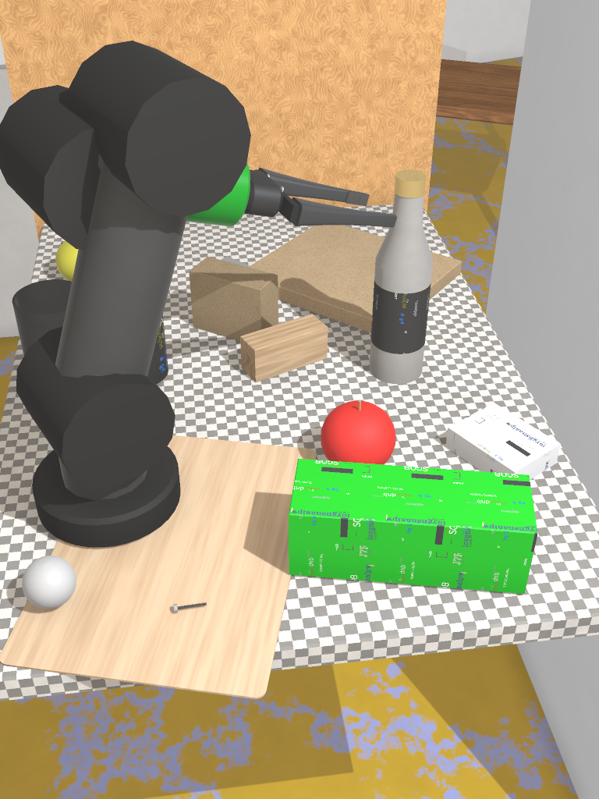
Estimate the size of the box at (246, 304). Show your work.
True size ≈ 10.7 cm
Edge pixels: (190, 290), (278, 312)
Apparent size = √((278 − 190)² + (312 − 290)²) = 91 px
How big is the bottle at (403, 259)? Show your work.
True size ≈ 23.6 cm
Edge pixels: (396, 383), (409, 169)
Apparent size = √((409 − 396)² + (383 − 169)²) = 214 px
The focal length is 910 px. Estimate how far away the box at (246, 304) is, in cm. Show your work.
Depth = focal length × true size / apparent size = 910 × 10.7 / 91 = 107.0 cm
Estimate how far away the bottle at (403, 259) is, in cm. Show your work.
Depth = focal length × true size / apparent size = 910 × 23.6 / 214 = 100.4 cm
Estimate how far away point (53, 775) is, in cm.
133.5
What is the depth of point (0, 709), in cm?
142.5
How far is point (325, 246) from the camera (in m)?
1.230
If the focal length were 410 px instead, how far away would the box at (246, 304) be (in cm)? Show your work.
Depth = focal length × true size / apparent size = 410 × 10.7 / 91 = 48.2 cm
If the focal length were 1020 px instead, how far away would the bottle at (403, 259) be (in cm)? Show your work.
Depth = focal length × true size / apparent size = 1020 × 23.6 / 214 = 112.5 cm
